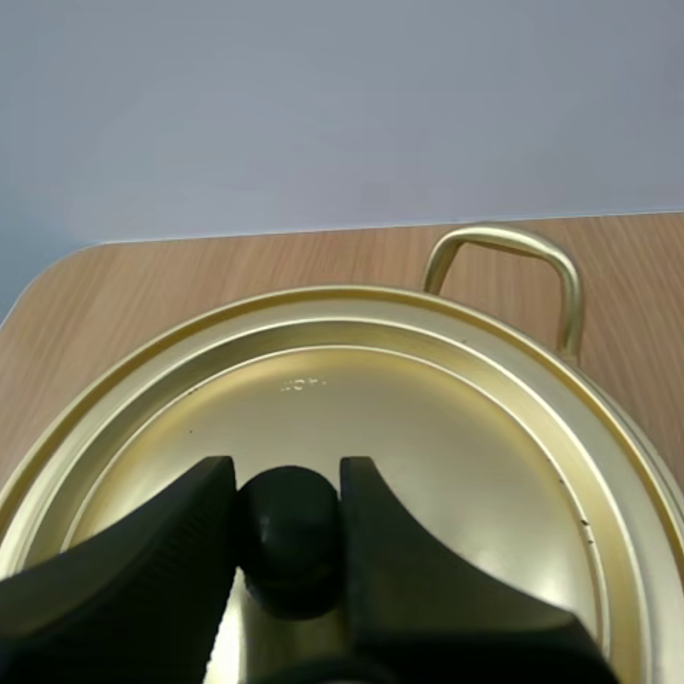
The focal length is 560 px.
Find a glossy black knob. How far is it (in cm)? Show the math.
Position in the image: (285, 512)
Endpoints: (287, 466), (287, 616)
Apparent size = 616 - 466 = 150 px
Physical size ≈ 3.0 cm
Distance from the camera = focal length * physical size / apparent size = 560 * 3.0 / 150 = 11.2 cm
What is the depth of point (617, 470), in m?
0.132
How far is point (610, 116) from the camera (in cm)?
25.6
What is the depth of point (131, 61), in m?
0.259
